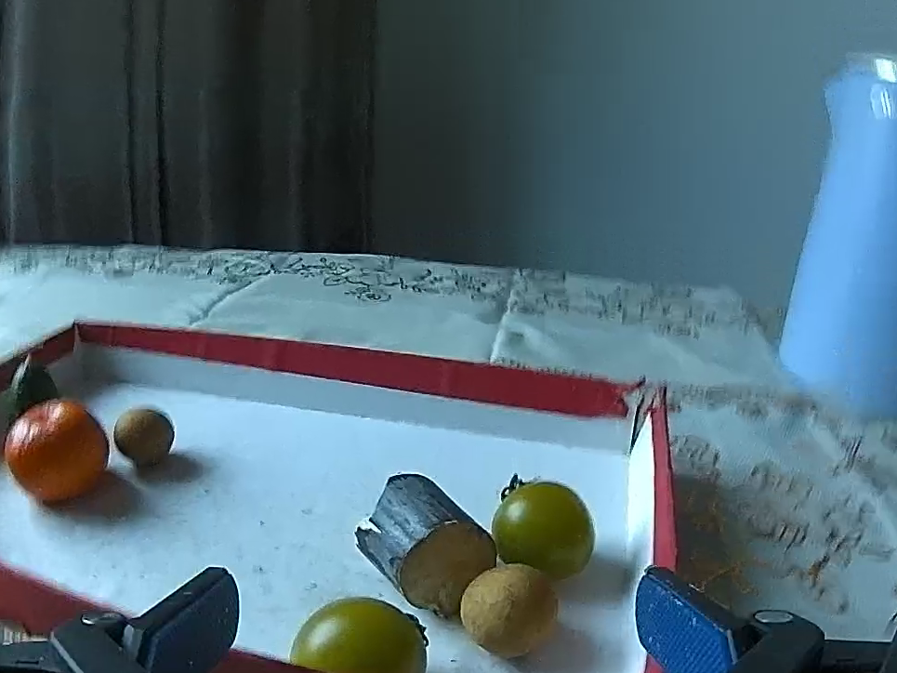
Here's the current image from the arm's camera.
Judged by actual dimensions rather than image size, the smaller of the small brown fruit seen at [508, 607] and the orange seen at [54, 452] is the small brown fruit.
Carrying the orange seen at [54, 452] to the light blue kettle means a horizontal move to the right in the frame.
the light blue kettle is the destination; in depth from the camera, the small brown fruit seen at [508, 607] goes farther
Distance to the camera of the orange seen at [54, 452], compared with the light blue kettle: closer.
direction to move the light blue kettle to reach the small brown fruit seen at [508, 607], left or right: left
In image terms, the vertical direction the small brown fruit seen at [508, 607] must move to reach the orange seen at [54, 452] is up.
